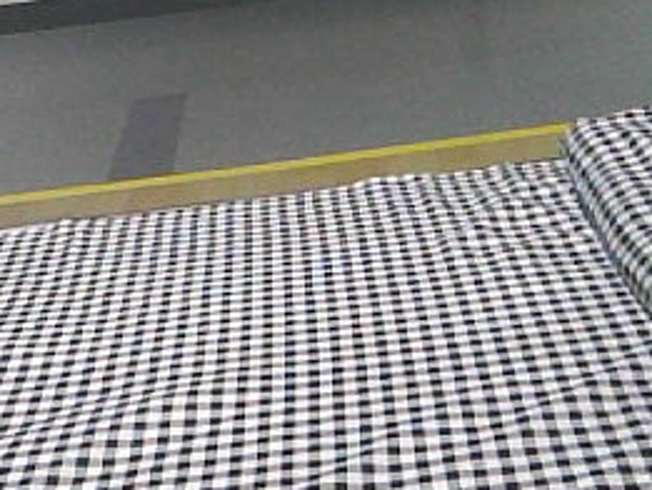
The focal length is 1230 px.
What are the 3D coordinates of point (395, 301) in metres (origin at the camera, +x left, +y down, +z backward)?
(-0.068, 0.055, -1.191)

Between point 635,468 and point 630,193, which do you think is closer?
point 635,468

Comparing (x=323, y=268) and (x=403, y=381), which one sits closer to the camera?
(x=403, y=381)

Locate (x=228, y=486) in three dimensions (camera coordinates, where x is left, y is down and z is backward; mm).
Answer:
(75, 186, -950)

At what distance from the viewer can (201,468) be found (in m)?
0.977

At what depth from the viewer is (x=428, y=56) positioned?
3.806 meters

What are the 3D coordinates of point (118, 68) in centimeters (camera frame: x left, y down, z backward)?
(68.6, -58.3, -416.8)

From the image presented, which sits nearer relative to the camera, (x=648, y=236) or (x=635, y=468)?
(x=635, y=468)

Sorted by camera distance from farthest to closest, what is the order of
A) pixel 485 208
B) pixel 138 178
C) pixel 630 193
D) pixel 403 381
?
pixel 138 178 → pixel 485 208 → pixel 630 193 → pixel 403 381

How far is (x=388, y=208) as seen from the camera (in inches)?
55.58

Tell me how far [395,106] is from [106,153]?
0.797m

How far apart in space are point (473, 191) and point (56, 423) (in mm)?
576

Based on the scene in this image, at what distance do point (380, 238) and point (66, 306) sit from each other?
33.8cm

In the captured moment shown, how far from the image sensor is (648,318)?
42.58 inches

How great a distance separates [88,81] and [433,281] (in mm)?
3051

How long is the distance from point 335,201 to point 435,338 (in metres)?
0.381

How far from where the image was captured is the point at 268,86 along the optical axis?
12.253 ft

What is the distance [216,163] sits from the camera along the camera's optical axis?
318.9 cm

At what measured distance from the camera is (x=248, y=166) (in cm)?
313.0

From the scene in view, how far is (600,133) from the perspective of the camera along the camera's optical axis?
1.359 m

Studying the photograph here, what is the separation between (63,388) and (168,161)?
7.119 ft

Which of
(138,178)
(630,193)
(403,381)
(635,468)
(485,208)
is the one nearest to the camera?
(635,468)

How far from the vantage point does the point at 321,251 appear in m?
1.325
